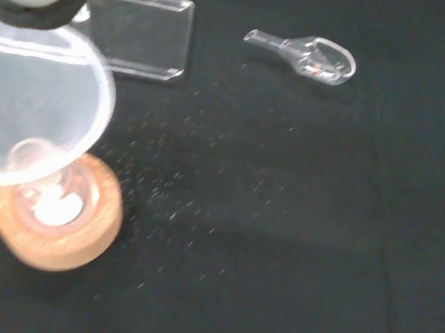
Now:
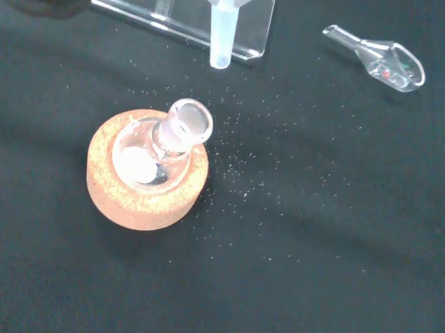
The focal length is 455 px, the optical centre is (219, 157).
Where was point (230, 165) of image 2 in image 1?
[155, 189]
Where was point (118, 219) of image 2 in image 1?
[36, 265]
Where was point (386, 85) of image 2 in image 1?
[316, 81]
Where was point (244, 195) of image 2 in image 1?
[172, 217]
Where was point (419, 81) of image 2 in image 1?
[349, 71]
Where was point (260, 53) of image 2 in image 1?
[180, 71]
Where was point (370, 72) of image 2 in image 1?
[298, 70]
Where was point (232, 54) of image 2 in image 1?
[152, 76]
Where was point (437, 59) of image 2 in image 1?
[370, 45]
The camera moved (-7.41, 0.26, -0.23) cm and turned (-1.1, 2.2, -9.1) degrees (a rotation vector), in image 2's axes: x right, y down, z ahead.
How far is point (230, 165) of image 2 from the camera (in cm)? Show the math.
Same point in image 1: (155, 189)
Lens distortion: small
Corrected for the turn = (155, 189) rotated by (1.1, -2.2, 9.1) degrees = (134, 168)
Shift in x = 134 - 230 = -96 px
Pixels from centre = 134 - 219 = -85 px
Depth = (focal length * move right - pixels from centre * move ahead) / shift = (455 * (-7.41) - (-85) * (-0.23)) / (-96) = (-3371.55 - 19.55) / (-96) = -3391.1 / (-96) = 35.3 cm
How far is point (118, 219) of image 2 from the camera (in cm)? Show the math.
Same point in image 1: (36, 265)
Lens distortion: small
Corrected for the turn = (36, 265) rotated by (1.1, -2.2, 9.1) degrees = (2, 226)
Shift in x = 2 - 118 = -116 px
Pixels from centre = 2 - 219 = -217 px
Depth = (focal length * move right - pixels from centre * move ahead) / shift = (455 * (-7.41) - (-217) * (-0.23)) / (-116) = (-3371.55 - 49.91) / (-116) = -3421.46 / (-116) = 29.5 cm
